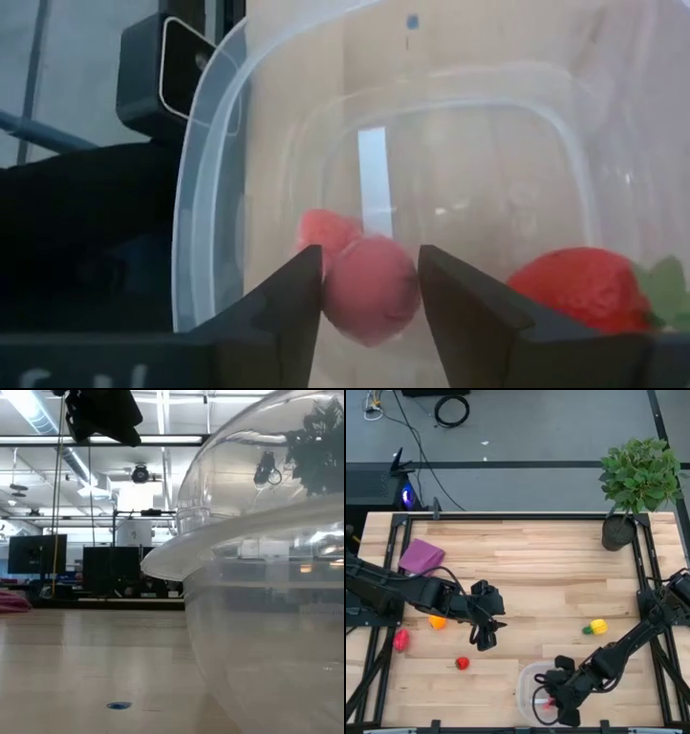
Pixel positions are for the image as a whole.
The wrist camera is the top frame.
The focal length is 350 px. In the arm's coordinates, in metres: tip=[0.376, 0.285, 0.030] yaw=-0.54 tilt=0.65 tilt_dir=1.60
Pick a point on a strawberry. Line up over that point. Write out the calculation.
Strawberry: pixel (587, 285)
Going straight down, the gripper lands at: (375, 255)
Gap right in the image: about 0.056 m
Gap up in the image: about -0.007 m
Image right, in the arm's axes = (cos(yaw), sin(yaw)) = (cos(-0.54), sin(-0.54)) = (0.858, -0.514)
Image up, in the arm's axes = (-sin(yaw), cos(yaw)) = (0.514, 0.858)
Move = gap right * image right + gap up * image up = 0.056 * (0.858, -0.514) + (-0.007) * (0.514, 0.858) = (0.044, -0.035) m
Target = tip + move = (0.376, 0.285) + (0.044, -0.035) = (0.420, 0.250) m
Distance to move = sqrt(0.044^2 + (-0.035)^2) = 0.056 m
Lined up before moving (within 0.02 m)? 0.056 >= 0.02, so no
